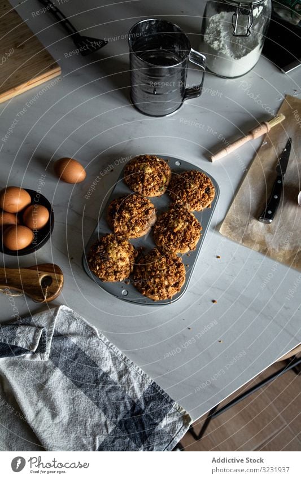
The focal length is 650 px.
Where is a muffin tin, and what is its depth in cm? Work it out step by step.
Pixel: (148, 240)
Endpoints: (113, 295), (196, 166)
Span in pixels = √((196 − 113)² + (295 − 166)²) = 153 px
Actual span ≈ 25.4 cm
Depth = focal length × actual span ÷ span in pixels = 650 × 25.4 ÷ 153 = 107.9 cm
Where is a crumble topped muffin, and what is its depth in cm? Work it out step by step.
Pixel: (159, 275)
Endpoints: (134, 280), (184, 271)
Span in pixels = √((184 − 134)² + (280 − 271)²) = 51 px
Actual span ≈ 8.2 cm
Depth = focal length × actual span ÷ span in pixels = 650 × 8.2 ÷ 51 = 104.5 cm
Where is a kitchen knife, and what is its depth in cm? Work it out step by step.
Pixel: (277, 185)
Endpoints: (266, 222), (291, 138)
Span in pixels = √((291 − 266)² + (222 − 138)²) = 88 px
Actual span ≈ 15.1 cm
Depth = focal length × actual span ÷ span in pixels = 650 × 15.1 ÷ 88 = 111.5 cm
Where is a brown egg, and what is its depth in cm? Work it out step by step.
Pixel: (69, 170)
Endpoints: (54, 163), (85, 177)
Span in pixels = √((85 − 54)² + (177 − 163)²) = 34 px
Actual span ≈ 5.7 cm
Depth = focal length × actual span ÷ span in pixels = 650 × 5.7 ÷ 34 = 109.0 cm
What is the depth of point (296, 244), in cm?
110.9
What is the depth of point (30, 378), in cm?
102.5
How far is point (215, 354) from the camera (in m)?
1.037
